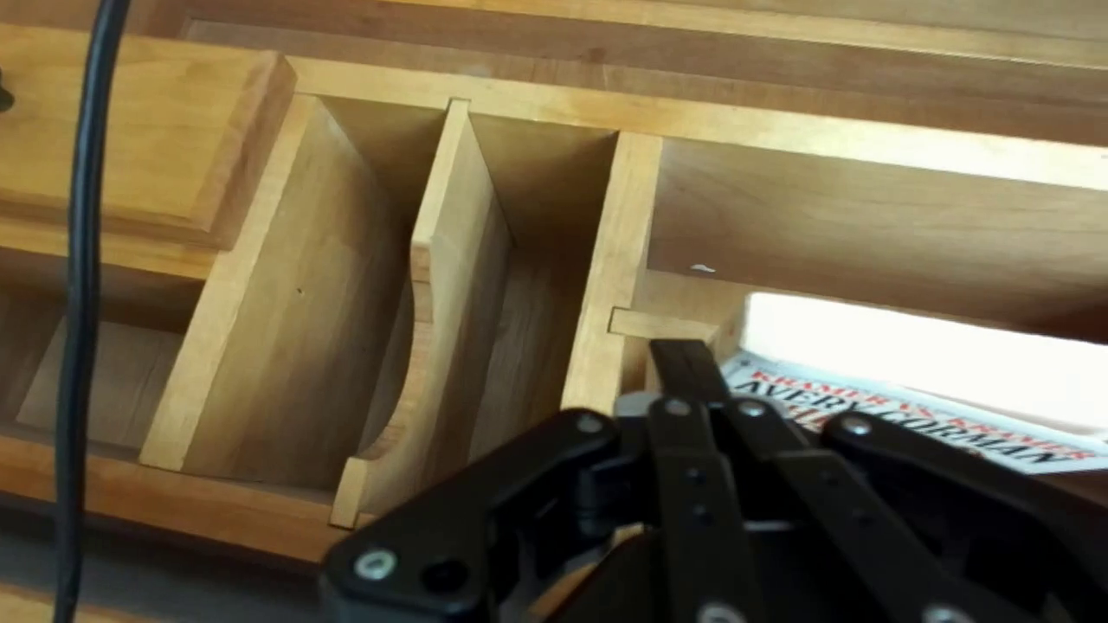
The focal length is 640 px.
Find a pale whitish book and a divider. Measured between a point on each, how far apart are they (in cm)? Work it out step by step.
Pale whitish book: pixel (833, 356), depth ≈ 16.4 cm
Divider: pixel (617, 266), depth ≈ 23.2 cm
Difference across the image ≈ 5.7 cm
Depth difference = 23.2 - 16.4 = 6.8 cm
Straight-line distance = √(difference across the image² + depth difference²) = √(5.7² + 6.8²) = 8.9 cm
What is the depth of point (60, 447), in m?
0.137
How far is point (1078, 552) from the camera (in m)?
0.090
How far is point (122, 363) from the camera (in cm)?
39.4
